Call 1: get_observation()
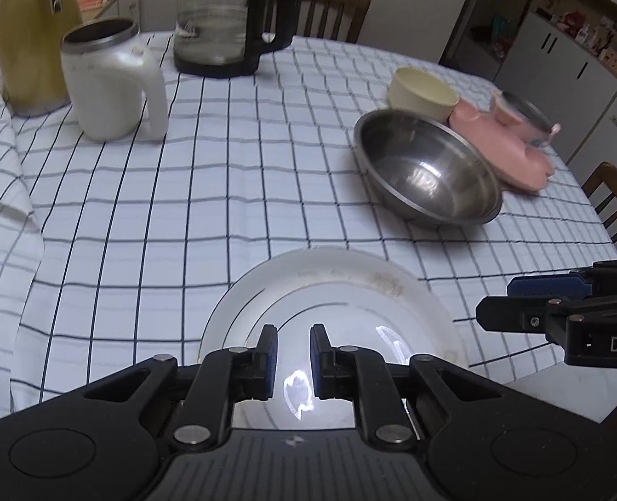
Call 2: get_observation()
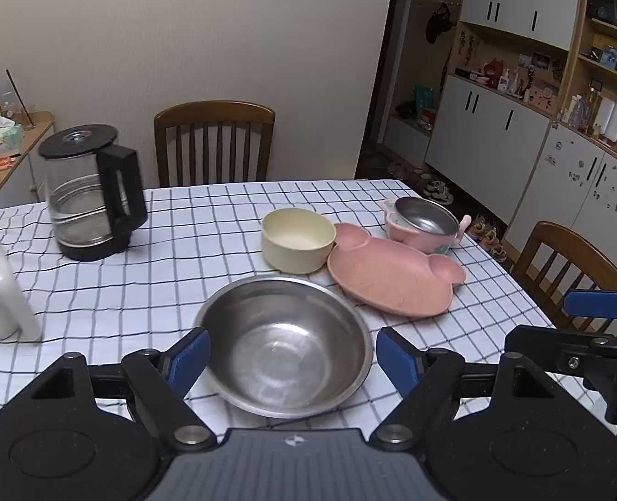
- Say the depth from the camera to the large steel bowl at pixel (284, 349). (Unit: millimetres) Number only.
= 399
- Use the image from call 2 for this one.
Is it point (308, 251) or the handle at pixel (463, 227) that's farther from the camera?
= handle at pixel (463, 227)
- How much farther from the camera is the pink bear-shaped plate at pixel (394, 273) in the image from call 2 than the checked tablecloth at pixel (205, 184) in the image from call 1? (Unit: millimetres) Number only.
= 201
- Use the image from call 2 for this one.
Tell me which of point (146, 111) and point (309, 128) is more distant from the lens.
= point (309, 128)
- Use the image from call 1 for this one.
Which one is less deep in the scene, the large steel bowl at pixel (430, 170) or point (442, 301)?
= point (442, 301)
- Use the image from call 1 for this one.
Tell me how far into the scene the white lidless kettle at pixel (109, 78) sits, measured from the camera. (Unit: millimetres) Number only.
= 272
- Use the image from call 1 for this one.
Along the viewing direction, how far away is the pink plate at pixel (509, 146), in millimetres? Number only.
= 517
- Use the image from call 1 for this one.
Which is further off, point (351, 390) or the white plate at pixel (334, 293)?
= white plate at pixel (334, 293)
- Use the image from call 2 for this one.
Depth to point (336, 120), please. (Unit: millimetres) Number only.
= 1396
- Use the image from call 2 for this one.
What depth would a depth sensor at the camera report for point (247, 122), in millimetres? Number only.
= 1224
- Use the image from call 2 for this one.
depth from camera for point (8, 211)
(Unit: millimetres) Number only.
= 504
